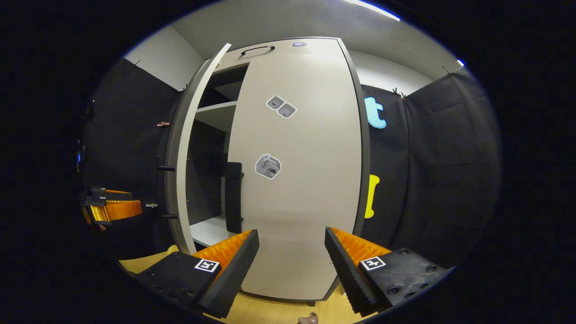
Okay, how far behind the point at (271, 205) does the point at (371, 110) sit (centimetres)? It's 60.5cm farther away.
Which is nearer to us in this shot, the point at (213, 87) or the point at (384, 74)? Pretty sure it's the point at (213, 87).
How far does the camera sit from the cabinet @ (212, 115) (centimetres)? Roughly 39.5cm.
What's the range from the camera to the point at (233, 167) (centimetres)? Depth: 24.9cm.
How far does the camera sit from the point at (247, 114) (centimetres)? 26.3cm, roughly.
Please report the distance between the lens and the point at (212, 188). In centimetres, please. Its depth is about 54.8cm.
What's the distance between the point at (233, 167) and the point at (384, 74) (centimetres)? 156.3cm
